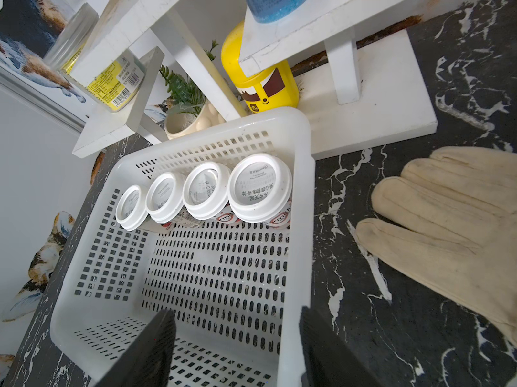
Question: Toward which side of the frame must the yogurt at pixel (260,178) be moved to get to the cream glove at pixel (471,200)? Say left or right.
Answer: Right.

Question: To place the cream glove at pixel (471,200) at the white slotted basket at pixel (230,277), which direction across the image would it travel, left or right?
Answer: Left.

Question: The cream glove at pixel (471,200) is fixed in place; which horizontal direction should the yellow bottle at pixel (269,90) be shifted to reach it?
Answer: Right.

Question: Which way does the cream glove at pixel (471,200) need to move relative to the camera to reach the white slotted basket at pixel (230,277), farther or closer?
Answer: Farther.

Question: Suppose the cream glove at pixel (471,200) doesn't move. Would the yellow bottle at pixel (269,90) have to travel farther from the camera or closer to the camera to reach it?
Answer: Closer.

